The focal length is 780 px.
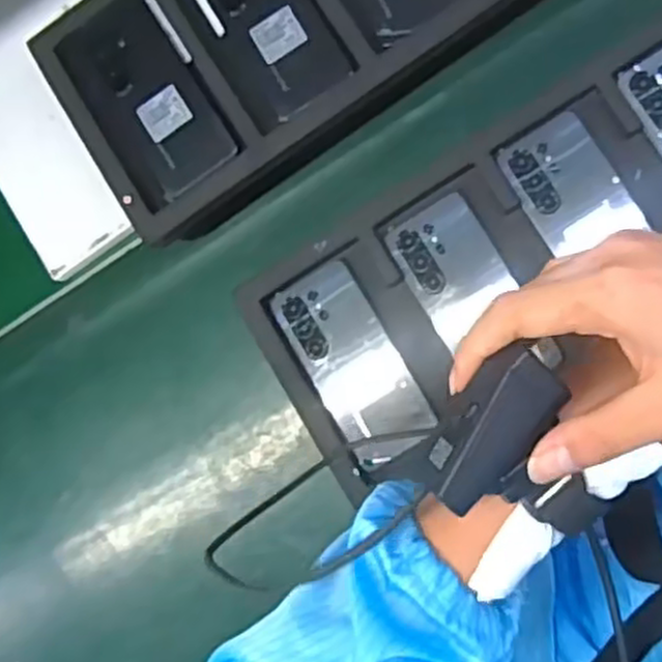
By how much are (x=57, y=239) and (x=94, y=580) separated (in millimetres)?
343

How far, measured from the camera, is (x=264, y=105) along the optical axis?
66.7 centimetres

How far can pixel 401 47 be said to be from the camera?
2.071 feet

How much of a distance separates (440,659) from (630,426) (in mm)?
126

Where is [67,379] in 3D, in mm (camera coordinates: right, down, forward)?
(-261, 47, 821)

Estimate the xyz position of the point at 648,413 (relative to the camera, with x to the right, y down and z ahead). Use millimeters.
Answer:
(124, 32, 295)

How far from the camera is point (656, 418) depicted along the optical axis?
29.4 centimetres

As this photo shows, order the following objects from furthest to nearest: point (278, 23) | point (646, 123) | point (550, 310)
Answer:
point (278, 23) > point (646, 123) > point (550, 310)

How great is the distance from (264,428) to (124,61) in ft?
1.190

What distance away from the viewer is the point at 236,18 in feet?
2.206

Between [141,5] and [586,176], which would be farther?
[141,5]

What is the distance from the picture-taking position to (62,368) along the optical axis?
0.820 metres

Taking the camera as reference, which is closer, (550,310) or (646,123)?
(550,310)

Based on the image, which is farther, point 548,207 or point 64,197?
point 64,197

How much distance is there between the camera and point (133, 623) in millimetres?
838

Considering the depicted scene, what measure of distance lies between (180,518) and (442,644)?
50.4 centimetres

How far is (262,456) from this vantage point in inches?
30.68

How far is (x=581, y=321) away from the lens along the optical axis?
0.297m

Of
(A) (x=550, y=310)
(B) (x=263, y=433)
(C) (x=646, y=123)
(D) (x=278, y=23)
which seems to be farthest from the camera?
(B) (x=263, y=433)

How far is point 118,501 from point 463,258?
0.441m

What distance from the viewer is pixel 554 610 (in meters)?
0.459

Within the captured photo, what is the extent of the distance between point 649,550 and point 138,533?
1.788 feet

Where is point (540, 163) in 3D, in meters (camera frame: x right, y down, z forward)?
(0.173, -0.139, 0.623)
